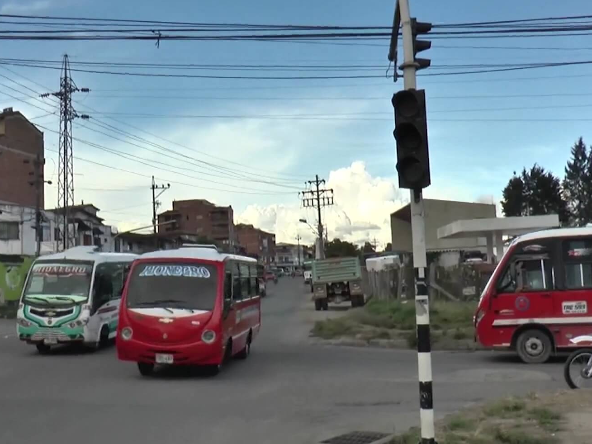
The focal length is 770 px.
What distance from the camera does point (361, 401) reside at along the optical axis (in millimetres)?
11465

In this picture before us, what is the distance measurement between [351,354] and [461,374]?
14.9ft

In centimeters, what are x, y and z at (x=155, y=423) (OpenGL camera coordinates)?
(-176, -254, -959)

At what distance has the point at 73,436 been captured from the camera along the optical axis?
28.9 ft

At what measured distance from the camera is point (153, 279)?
14.7m

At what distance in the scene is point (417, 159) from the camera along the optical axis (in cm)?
720

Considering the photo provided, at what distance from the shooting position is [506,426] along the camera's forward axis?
8311 mm

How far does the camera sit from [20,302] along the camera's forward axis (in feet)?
64.7

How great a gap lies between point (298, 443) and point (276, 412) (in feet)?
6.99

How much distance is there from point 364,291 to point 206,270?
39898mm

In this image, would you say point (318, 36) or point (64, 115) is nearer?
point (318, 36)

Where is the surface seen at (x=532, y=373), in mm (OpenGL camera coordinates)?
(4318, -2769, -14190)

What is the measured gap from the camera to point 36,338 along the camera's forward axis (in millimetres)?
19197

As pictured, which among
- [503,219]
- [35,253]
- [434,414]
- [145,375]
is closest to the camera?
[434,414]

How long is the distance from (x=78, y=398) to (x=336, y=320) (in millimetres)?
14188

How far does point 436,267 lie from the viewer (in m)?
35.0

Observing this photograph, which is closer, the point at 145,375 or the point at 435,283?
the point at 145,375

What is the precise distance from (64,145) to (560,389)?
36.9 m

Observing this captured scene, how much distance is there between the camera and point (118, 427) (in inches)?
367

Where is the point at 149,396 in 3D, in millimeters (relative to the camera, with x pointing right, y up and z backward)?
(-2320, -2769, -12103)

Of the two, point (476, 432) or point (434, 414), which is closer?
point (476, 432)

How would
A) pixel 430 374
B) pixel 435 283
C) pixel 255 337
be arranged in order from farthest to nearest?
pixel 435 283
pixel 255 337
pixel 430 374

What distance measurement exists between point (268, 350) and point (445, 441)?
41.5 feet
